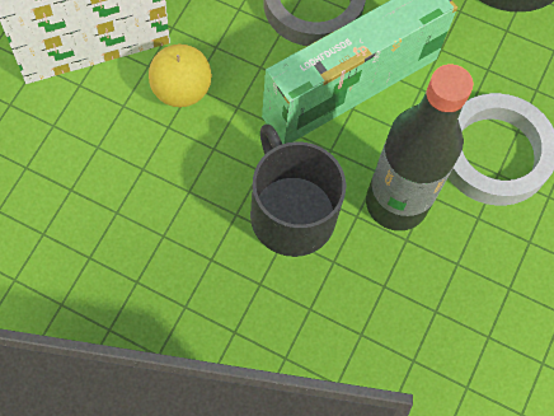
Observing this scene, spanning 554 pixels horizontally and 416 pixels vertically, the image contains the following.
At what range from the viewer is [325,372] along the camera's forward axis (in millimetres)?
838

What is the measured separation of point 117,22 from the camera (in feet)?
2.904

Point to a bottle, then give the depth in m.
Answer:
[419,153], 0.748 m

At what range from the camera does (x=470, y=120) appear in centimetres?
92.1

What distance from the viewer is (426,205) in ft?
2.754

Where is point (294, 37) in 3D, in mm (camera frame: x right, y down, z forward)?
(17, -172, 950)

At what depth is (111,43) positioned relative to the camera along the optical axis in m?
0.915

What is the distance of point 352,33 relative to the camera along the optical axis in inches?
33.70

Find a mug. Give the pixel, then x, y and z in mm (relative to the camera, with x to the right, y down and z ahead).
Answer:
(295,195), at (17, -12, 894)

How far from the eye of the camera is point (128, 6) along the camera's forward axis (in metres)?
0.869

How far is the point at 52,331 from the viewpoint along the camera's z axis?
83.8 cm

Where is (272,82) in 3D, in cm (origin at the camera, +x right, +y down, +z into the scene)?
(-0.4, -11.3, 84.1)
